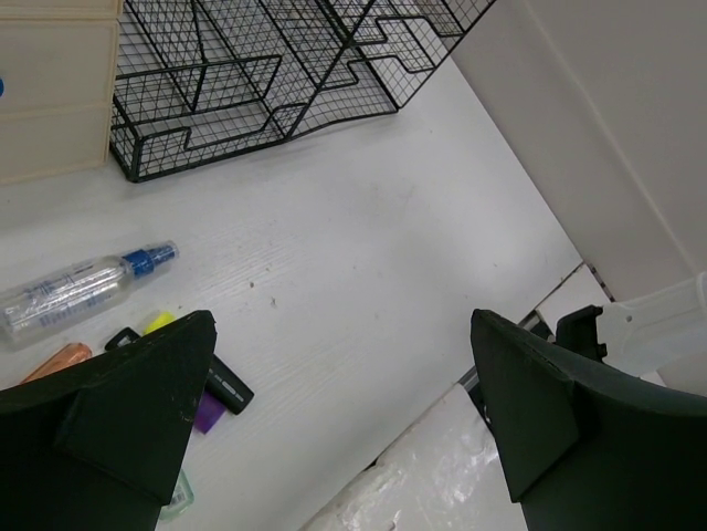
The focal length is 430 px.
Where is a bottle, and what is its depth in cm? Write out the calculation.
Position in the image: (52, 303)
Opposite edges: (79, 263), (98, 312)
Size in pixels = sqrt((98 - 79)^2 + (312 - 263)^2) = 53 px
Actual size: about 4.1 cm
Depth = focal length * actual size / size in pixels = 430 * 4.1 / 53 = 33.3 cm
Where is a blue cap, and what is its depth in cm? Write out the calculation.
Position in the image: (144, 260)
Opposite edges: (132, 266), (177, 249)
Size in pixels = sqrt((177 - 132)^2 + (266 - 249)^2) = 48 px
Actual size: about 4.0 cm
Depth = focal length * actual size / size in pixels = 430 * 4.0 / 48 = 35.8 cm
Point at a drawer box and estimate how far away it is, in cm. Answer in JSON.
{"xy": [57, 65], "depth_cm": 27.3}
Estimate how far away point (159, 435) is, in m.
0.11
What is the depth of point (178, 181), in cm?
42.0
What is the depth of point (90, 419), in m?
0.08
